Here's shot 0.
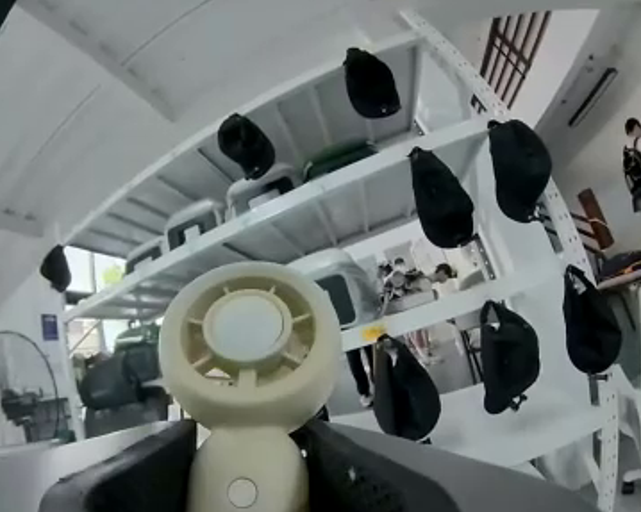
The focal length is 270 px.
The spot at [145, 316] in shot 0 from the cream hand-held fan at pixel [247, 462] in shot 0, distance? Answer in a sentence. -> The Euclidean distance from the spot at [145, 316] in shot 0 to the cream hand-held fan at pixel [247, 462] in shot 0 measures 164.5 cm.
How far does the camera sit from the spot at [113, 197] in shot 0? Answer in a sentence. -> The camera depth at the spot at [113, 197] in shot 0 is 98.1 cm.
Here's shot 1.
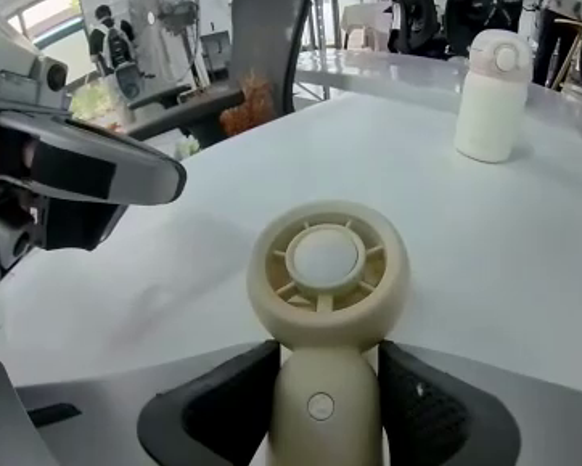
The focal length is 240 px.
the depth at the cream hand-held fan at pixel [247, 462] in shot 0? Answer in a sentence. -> The cream hand-held fan at pixel [247, 462] in shot 0 sits 6.8 cm from the camera.
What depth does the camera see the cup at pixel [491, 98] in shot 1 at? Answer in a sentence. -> Looking through the camera, the cup at pixel [491, 98] in shot 1 is about 16.9 cm away.
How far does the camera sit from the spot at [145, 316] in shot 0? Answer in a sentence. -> By my estimate, the spot at [145, 316] in shot 0 is 134.1 cm from the camera.
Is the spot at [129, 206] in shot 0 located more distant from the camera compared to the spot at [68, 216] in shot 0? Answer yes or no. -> No.
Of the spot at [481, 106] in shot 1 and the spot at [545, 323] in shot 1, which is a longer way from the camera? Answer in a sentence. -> From the camera's viewpoint, the farther of the spot at [481, 106] in shot 1 and the spot at [545, 323] in shot 1 is the spot at [481, 106] in shot 1.
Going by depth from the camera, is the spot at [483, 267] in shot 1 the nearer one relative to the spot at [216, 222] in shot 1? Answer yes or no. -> Yes.
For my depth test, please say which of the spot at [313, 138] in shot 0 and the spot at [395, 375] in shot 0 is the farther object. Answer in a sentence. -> Of the spot at [313, 138] in shot 0 and the spot at [395, 375] in shot 0, the camera is farther from the spot at [313, 138] in shot 0.
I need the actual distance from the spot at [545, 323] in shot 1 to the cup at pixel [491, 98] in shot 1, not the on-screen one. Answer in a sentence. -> The straight-line distance between the spot at [545, 323] in shot 1 and the cup at pixel [491, 98] in shot 1 is 20.8 cm.
